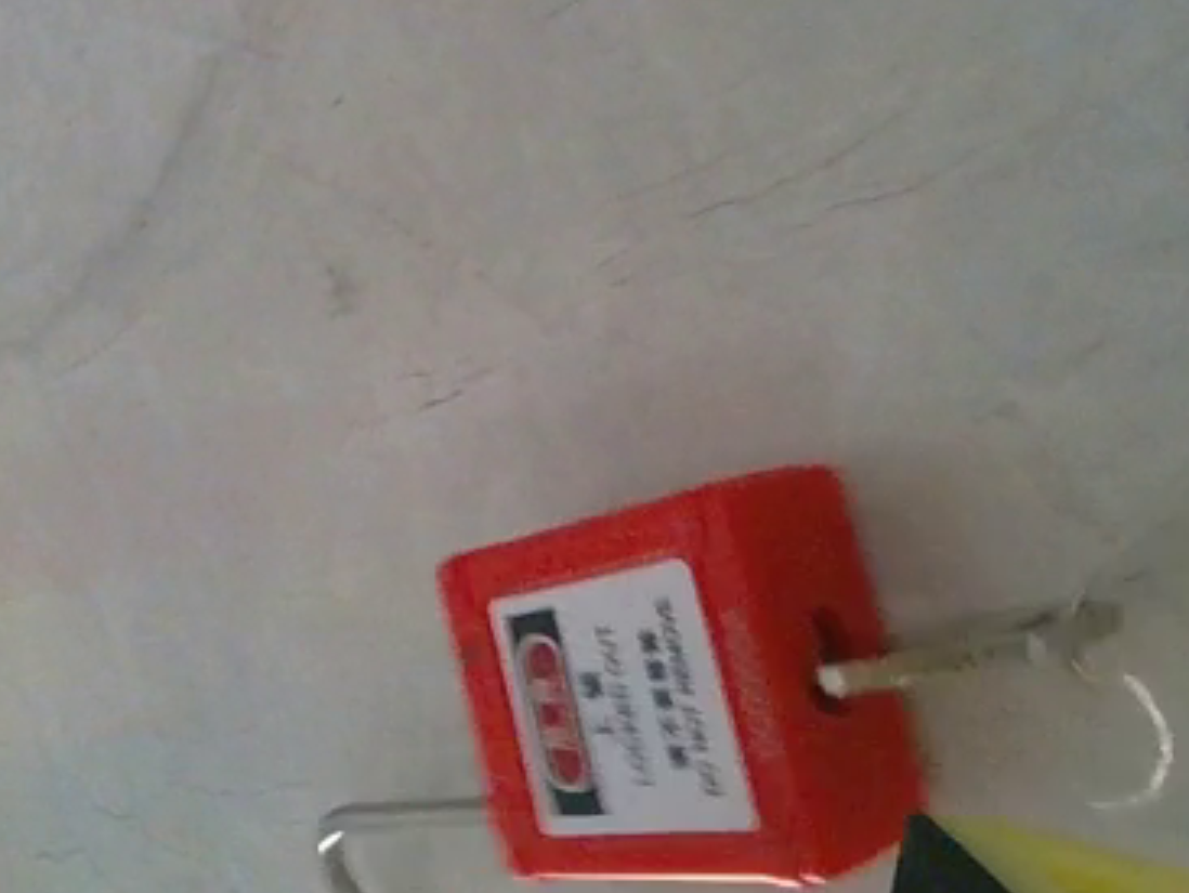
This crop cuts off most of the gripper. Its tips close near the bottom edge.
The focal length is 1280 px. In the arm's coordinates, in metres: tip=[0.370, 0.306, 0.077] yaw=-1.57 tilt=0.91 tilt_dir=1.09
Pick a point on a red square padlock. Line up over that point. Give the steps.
Red square padlock: pixel (680, 673)
Going straight down, the gripper lands at: (789, 740)
Error right in the image ≈ -0.012 m
Error up in the image ≈ 0.004 m
Image right, in the arm's axes = (cos(yaw), sin(yaw)) = (cos(-1.57), sin(-1.57)) = (0.001, -1.000)
Image up, in the arm's axes = (-sin(yaw), cos(yaw)) = (1.000, 0.001)
Move = error right * image right + error up * image up = -0.012 * (0.001, -1.000) + 0.004 * (1.000, 0.001) = (0.004, 0.012) m
Goal = tip + move = (0.370, 0.306) + (0.004, 0.012) = (0.374, 0.318) m
Length of the move = sqrt(0.004^2 + 0.012^2) = 0.013 m
Lined up already (within 0.02 m)? 0.013 < 0.02, so yes
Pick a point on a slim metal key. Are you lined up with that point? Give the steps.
Slim metal key: pixel (963, 660)
Going straight down, the gripper lands at: (789, 740)
Error right in the image ≈ 0.009 m
Error up in the image ≈ 0.006 m
Image right, in the arm's axes = (cos(yaw), sin(yaw)) = (cos(-1.57), sin(-1.57)) = (0.001, -1.000)
Image up, in the arm's axes = (-sin(yaw), cos(yaw)) = (1.000, 0.001)
Move = error right * image right + error up * image up = 0.009 * (0.001, -1.000) + 0.006 * (1.000, 0.001) = (0.006, -0.009) m
Goal = tip + move = (0.370, 0.306) + (0.006, -0.009) = (0.376, 0.297) m
Length of the move = sqrt(0.006^2 + (-0.009)^2) = 0.011 m
Lined up (within 0.02 m)? 0.011 < 0.02, so yes
